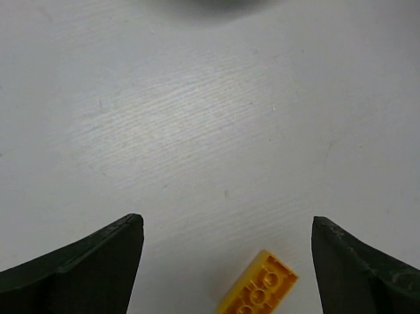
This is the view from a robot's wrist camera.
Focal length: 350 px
In the direction the gripper is pointing, how far off is the orange-yellow lego at (258, 295)?
Answer: 21 mm
Whether the orange-yellow lego at (258, 295) is to the gripper's right.
Answer: yes
